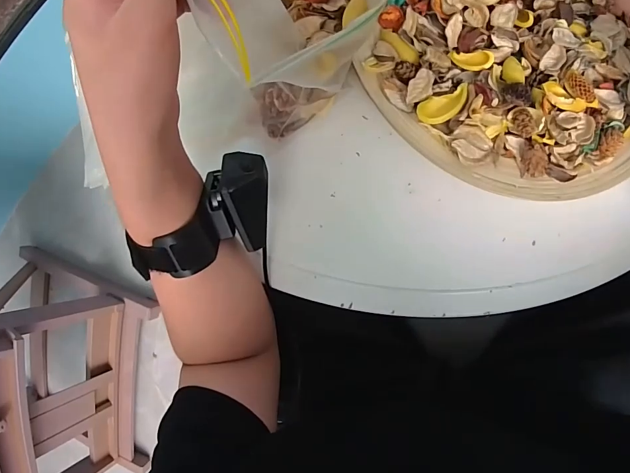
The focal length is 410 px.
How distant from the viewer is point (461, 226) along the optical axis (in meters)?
0.311

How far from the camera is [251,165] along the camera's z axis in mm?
239

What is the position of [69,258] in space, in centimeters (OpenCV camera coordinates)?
(-74.4, 6.2, 105.2)

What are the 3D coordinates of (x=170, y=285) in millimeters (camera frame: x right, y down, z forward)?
(-106, 35, 282)

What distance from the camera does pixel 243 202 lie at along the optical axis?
0.247m

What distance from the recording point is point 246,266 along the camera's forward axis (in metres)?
0.305

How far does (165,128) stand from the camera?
18.4 centimetres

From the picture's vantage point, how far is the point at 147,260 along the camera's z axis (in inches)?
9.19

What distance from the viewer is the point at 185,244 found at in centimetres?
23.7

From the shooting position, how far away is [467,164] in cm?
26.8

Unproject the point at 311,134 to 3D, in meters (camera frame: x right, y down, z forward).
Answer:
(-0.004, -0.083, 0.327)

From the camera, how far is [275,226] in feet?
1.101
